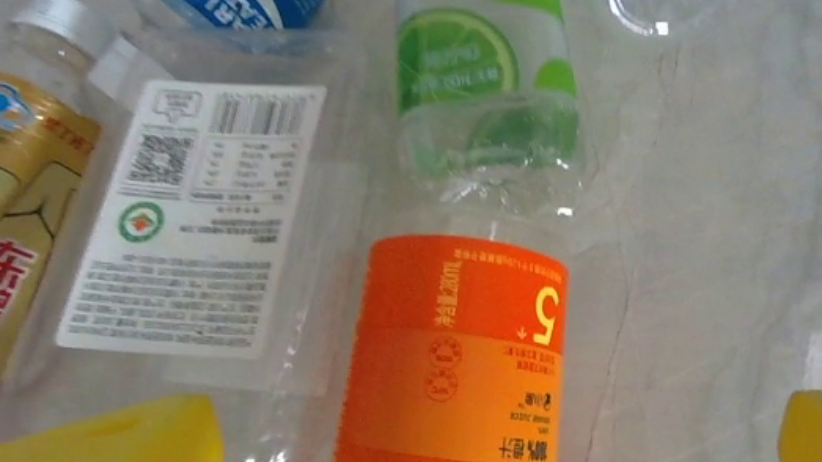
(1) If the image were displayed upside down on a monitor, which of the green-label bottle at column 480, row 66 or the orange-label bottle at column 456, row 412 would a viewer see further down the screen?
Solution: the green-label bottle
(2) Suppose a calibration error shifted a marker from the green-label bottle at column 480, row 66 to the flattened white-label bottle at column 197, row 216. In which direction is the shift, right or left?
Solution: left
(3) Turn the picture a full 360 degrees. Is the flattened white-label bottle at column 197, row 216 now to the left or right of the green-label bottle at column 480, row 66?
Solution: left
